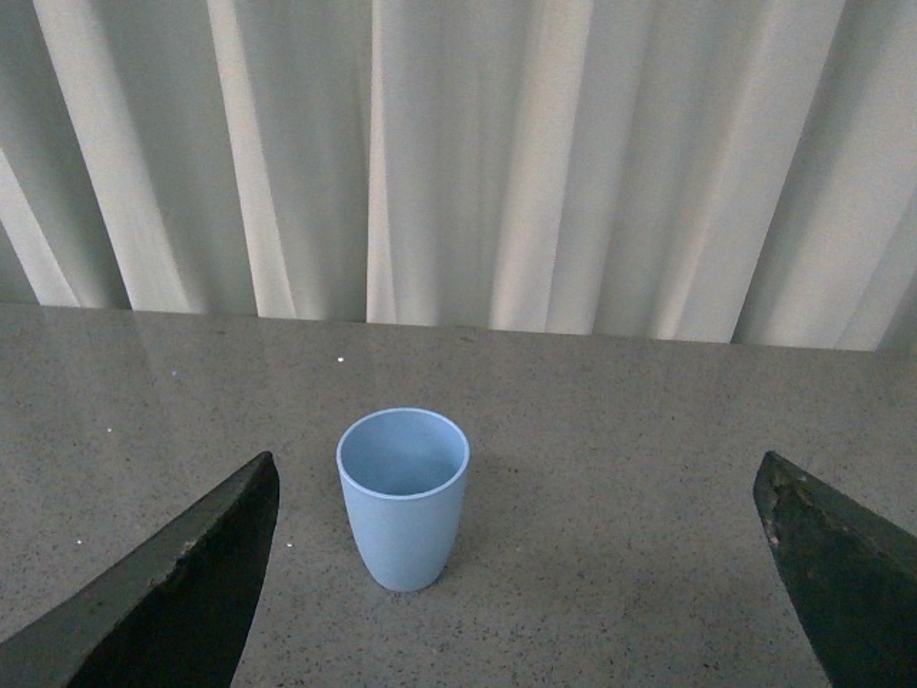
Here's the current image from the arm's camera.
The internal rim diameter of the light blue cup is 3 inches.
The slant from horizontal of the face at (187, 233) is 84°.
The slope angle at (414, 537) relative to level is 82°.
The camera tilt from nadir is 59°.
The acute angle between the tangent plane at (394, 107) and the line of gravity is 8°.
